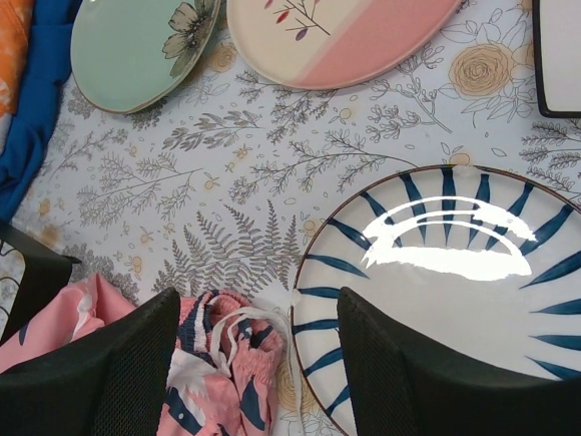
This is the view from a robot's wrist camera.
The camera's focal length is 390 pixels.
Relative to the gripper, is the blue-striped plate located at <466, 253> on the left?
Nope.
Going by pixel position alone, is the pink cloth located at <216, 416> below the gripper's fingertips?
Yep.
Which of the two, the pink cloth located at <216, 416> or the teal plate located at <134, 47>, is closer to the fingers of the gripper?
Of the teal plate located at <134, 47> and the pink cloth located at <216, 416>, the fingertips are closer to the pink cloth.
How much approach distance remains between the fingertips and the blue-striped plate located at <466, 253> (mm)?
The blue-striped plate located at <466, 253> lies ahead of the gripper tips, along the gripper axis, by 80 millimeters.
